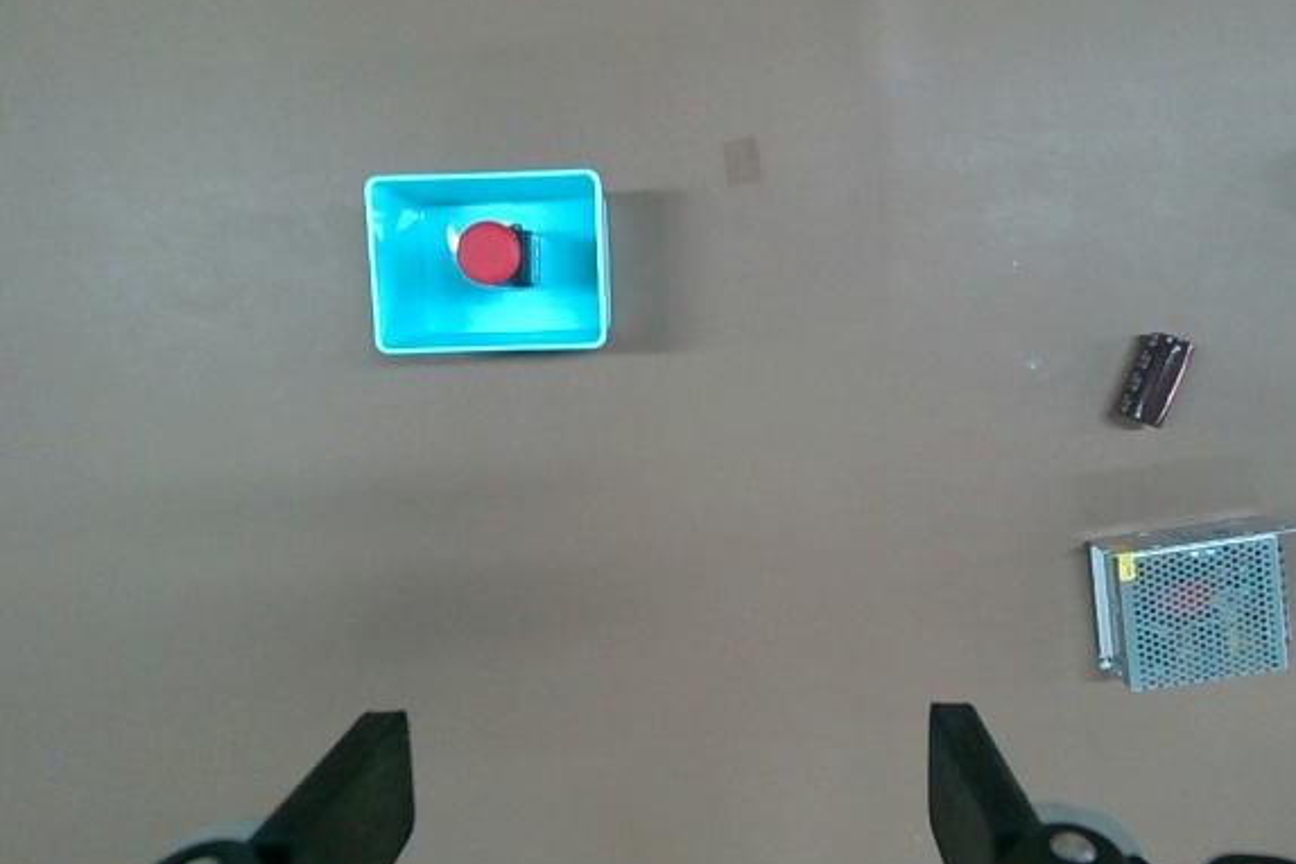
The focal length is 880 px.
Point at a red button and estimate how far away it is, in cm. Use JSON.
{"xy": [489, 249], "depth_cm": 52.6}
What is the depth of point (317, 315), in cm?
60.9
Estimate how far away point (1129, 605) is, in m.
0.593
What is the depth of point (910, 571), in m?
0.626
